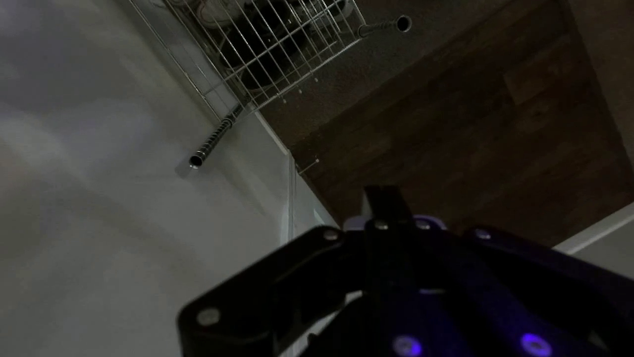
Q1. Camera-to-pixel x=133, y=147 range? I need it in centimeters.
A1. 52.5

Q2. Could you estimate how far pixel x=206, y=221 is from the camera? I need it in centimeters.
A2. 58.7

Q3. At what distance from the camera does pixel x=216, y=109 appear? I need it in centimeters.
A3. 97.8

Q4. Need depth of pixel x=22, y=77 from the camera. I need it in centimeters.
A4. 41.2

